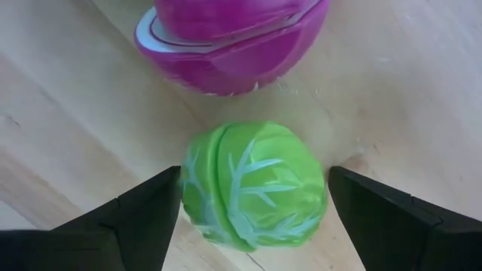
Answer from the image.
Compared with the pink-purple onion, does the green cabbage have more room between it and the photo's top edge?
yes
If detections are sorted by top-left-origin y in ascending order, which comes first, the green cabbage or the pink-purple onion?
the pink-purple onion
